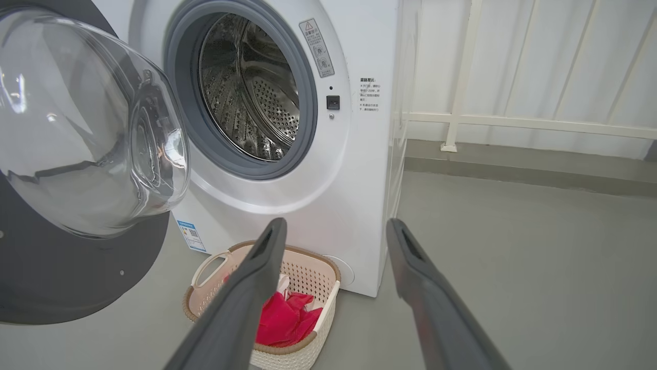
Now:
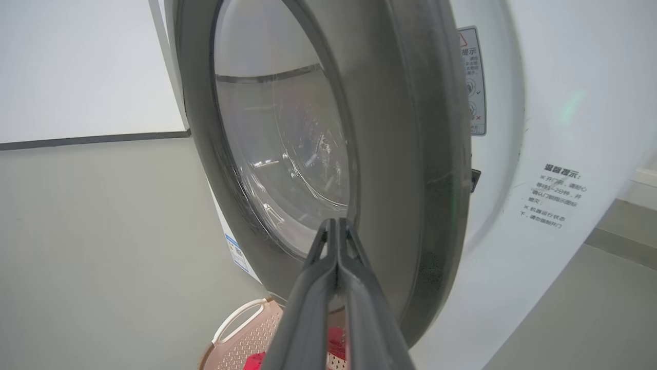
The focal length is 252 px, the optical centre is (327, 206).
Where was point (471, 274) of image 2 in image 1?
[323, 174]
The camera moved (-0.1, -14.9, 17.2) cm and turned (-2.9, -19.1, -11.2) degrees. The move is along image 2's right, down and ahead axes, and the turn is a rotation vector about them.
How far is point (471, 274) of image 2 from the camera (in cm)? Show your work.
In image 1: (323, 174)
Lens distortion: small
Corrected for the turn = (323, 174) rotated by (2.9, 19.1, 11.2) degrees = (418, 167)
Parallax in y = 167 − 274 = -107 px
Pixels from centre = 167 − 206 = -39 px
Depth = (focal length × move down − pixels from centre × move ahead) / parallax = (252 × (-14.9) − (-39) × 17.2) / (-107) = (-3754.8 − (-670.8)) / (-107) = -3084 / (-107) = 28.8 cm
